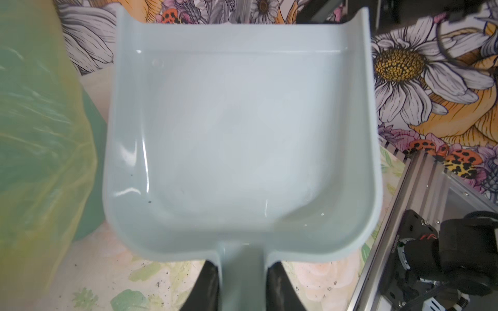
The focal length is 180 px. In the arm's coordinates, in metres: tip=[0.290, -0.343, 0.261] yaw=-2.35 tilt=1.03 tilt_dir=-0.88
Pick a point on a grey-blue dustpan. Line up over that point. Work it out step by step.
Grey-blue dustpan: pixel (236, 135)
Where the gripper would land: (218, 261)
Error right in the picture ≈ -0.007 m, ignoring height (the point only appears right of the landing spot because of the viewpoint)
Error up in the picture ≈ 0.051 m
Picture right, in the arm's axes = (cos(yaw), sin(yaw)) = (cos(-2.35), sin(-2.35)) = (-0.703, -0.711)
Picture up, in the arm's axes = (-sin(yaw), cos(yaw)) = (0.711, -0.703)
Move = error right * picture right + error up * picture up = -0.007 * (-0.703, -0.711) + 0.051 * (0.711, -0.703) = (0.041, -0.031) m
Goal = tip + move = (0.290, -0.343) + (0.041, -0.031) = (0.331, -0.374) m
Distance to move = sqrt(0.041^2 + (-0.031)^2) = 0.051 m
Lined up before moving (within 0.02 m)? 0.051 >= 0.02, so no
